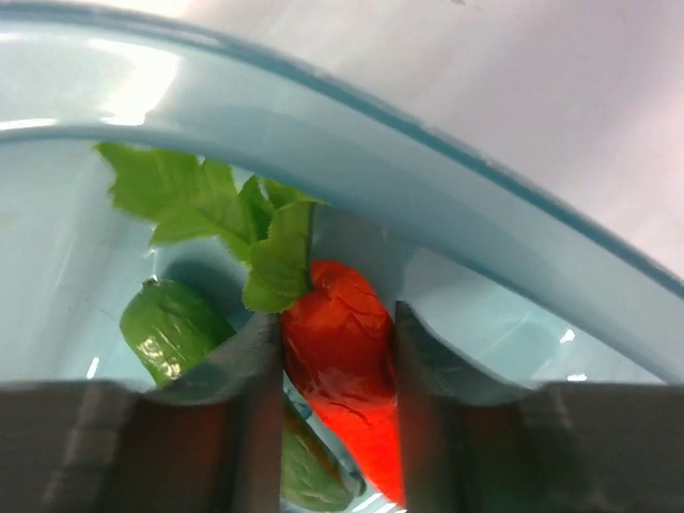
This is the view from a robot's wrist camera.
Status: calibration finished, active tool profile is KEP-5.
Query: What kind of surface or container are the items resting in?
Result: They are inside a smooth, pale blue container with a curved rim.
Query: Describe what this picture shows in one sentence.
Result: Dark gripper fingers reach toward a shiny red, vegetable-like object with green leaves, which lies beside something green in a pale blue container.
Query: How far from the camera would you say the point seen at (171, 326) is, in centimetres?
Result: 14 centimeters
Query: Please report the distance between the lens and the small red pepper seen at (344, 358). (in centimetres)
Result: 12 centimeters
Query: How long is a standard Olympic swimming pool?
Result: 50 metres
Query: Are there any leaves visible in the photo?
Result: Yes, there are leaves in view.
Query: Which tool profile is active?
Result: KEP-5
